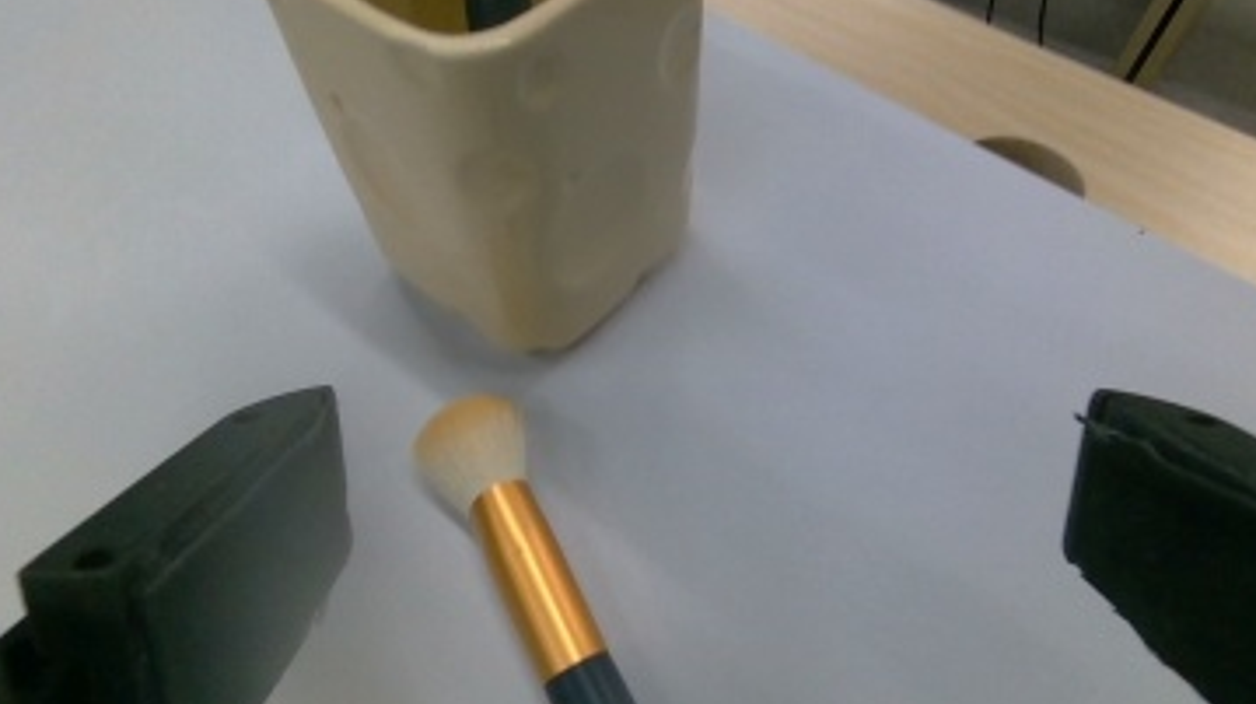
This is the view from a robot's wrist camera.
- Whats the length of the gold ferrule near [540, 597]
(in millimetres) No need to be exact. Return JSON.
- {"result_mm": 46}
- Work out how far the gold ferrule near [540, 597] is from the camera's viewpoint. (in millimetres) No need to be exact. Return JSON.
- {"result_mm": 174}
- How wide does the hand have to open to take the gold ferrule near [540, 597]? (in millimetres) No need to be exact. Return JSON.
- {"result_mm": 17}
